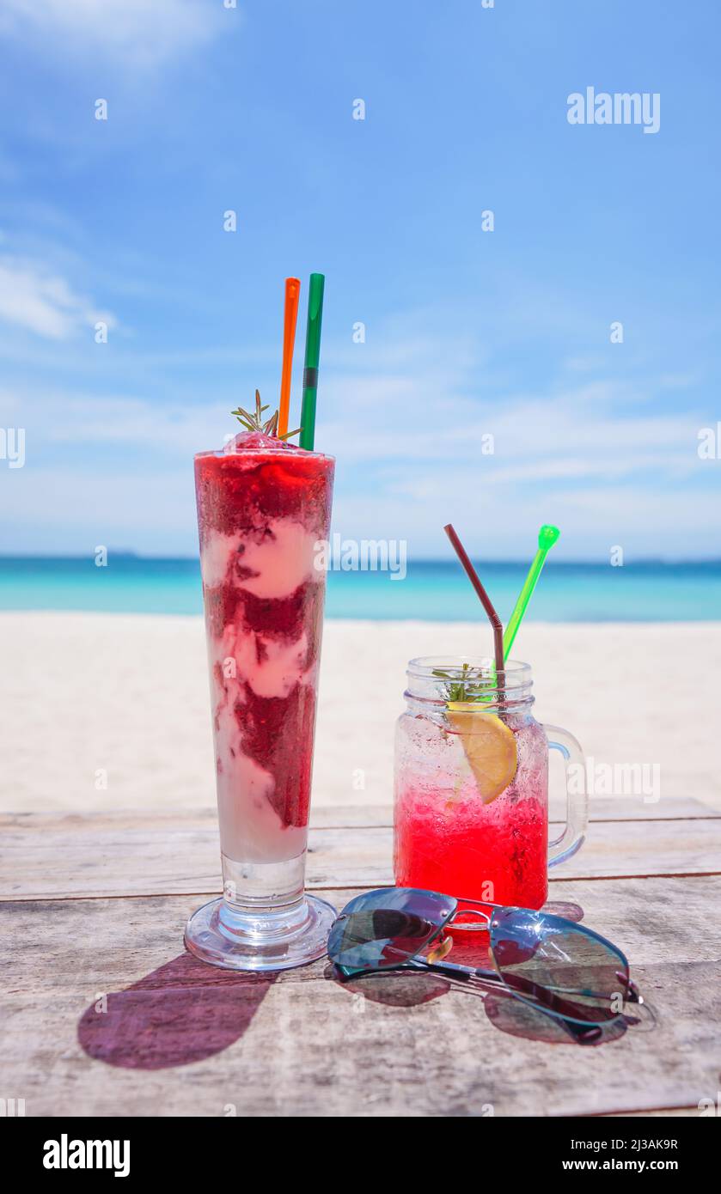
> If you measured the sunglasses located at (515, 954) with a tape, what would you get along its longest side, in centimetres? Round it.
13 centimetres
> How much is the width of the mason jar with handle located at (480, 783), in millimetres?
91 millimetres
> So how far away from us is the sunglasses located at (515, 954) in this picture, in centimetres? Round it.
41 centimetres
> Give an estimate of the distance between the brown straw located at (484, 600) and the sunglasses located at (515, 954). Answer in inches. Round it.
6 inches
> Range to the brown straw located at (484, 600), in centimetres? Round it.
47 centimetres
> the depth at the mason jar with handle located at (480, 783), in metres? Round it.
0.46 metres
